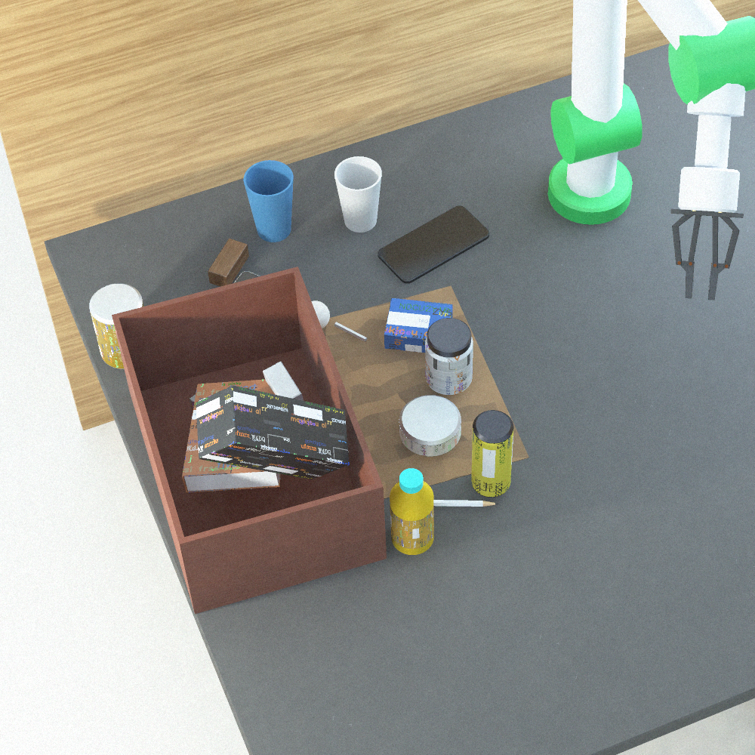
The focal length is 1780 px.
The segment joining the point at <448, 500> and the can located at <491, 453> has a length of 11 cm.
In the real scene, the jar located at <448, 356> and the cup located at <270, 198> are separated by 38 cm, point to point.
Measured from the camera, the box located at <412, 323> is 253 cm away.
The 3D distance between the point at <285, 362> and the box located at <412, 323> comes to 19 cm.
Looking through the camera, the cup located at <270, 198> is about 259 cm away.
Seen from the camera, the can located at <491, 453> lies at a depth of 230 cm.
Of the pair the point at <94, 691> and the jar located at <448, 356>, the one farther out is the point at <94, 691>.
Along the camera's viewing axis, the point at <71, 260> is 267 cm out.
